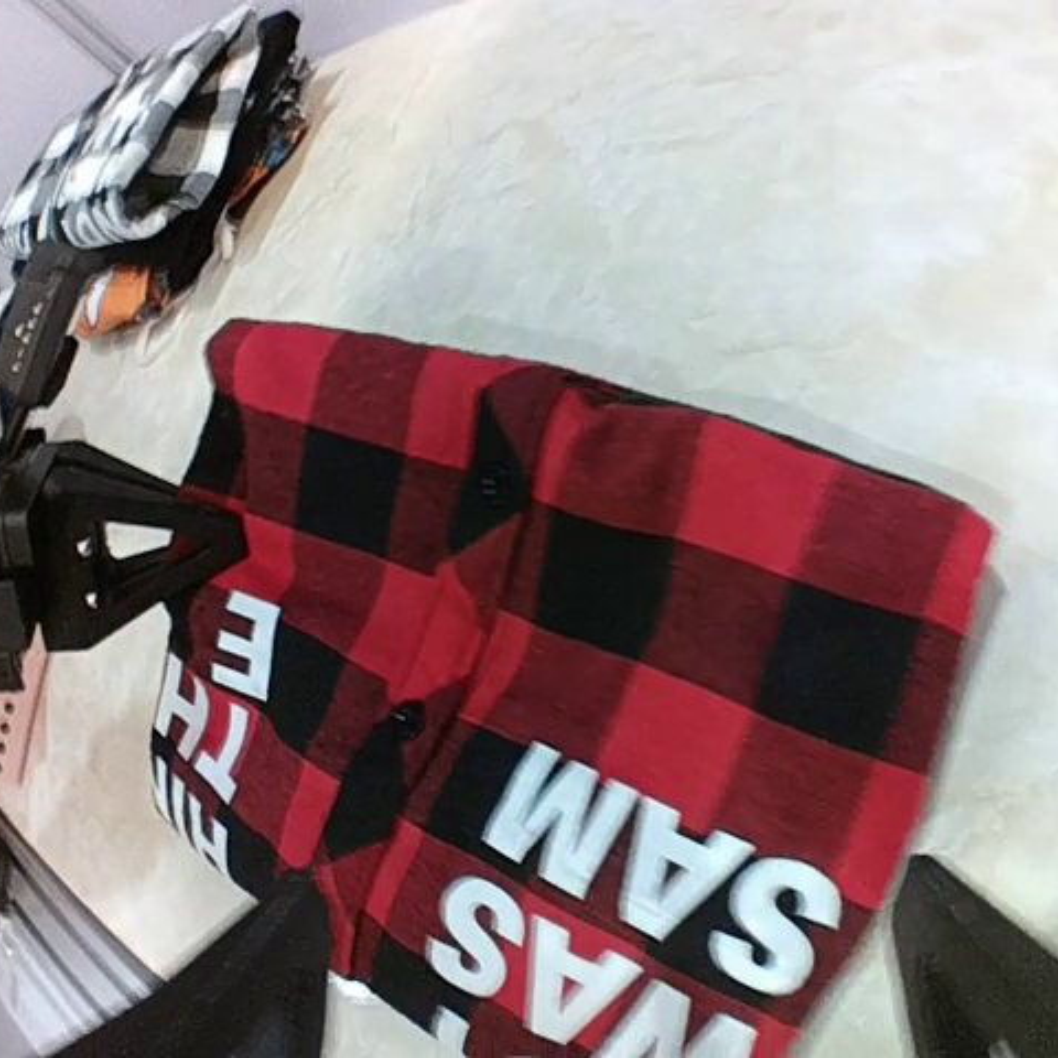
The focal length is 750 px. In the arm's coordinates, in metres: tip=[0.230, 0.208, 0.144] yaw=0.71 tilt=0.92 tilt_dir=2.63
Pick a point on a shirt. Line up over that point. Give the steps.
Shirt: pixel (602, 596)
Spot straight below the gripper: (779, 869)
Gap right in the image ≈ -0.044 m
Gap up in the image ≈ 0.080 m
Image right, in the arm's axes = (cos(yaw), sin(yaw)) = (cos(0.71), sin(0.71)) = (0.758, 0.652)
Image up, in the arm's axes = (-sin(yaw), cos(yaw)) = (-0.652, 0.758)
Move = gap right × image right + gap up × image up = -0.044 × (0.758, 0.652) + 0.080 × (-0.652, 0.758) = (-0.086, 0.032) m
Target = tip + move = (0.230, 0.208) + (-0.086, 0.032) = (0.144, 0.240) m
Length of the move = √((-0.086)² + 0.032²) = 0.092 m
Lined up before the move (within 0.02 m)? 0.092 ≥ 0.02, so no
